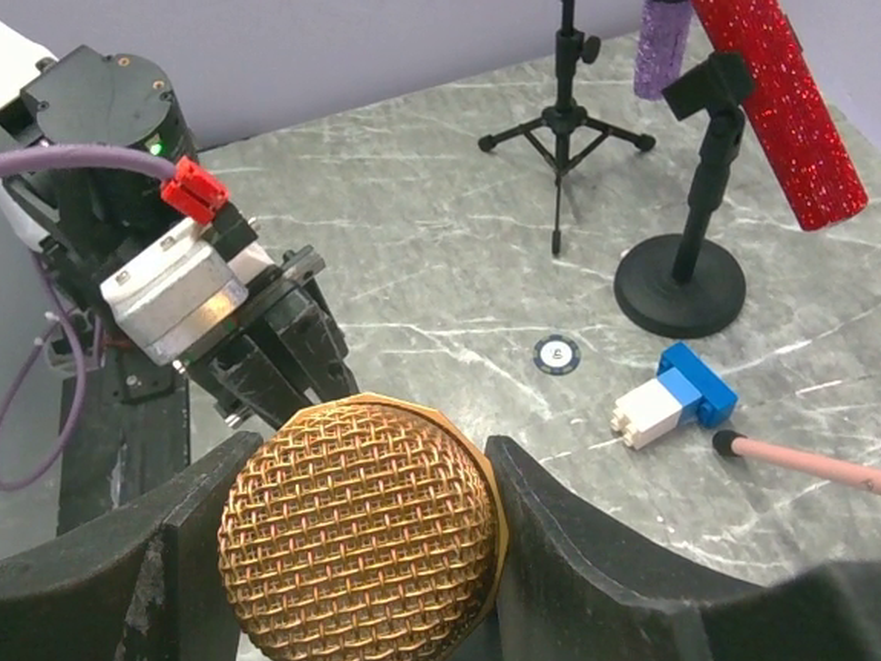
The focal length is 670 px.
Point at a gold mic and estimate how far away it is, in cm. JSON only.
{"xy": [362, 537], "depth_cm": 10.3}
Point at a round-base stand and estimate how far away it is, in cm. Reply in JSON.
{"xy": [673, 310], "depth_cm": 56.8}
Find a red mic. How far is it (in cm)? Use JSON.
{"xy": [809, 129], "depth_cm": 39.0}
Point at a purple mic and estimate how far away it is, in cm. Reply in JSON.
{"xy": [661, 31], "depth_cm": 53.4}
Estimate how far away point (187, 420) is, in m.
0.609
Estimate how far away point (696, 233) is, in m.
0.526
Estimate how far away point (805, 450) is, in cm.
50.1
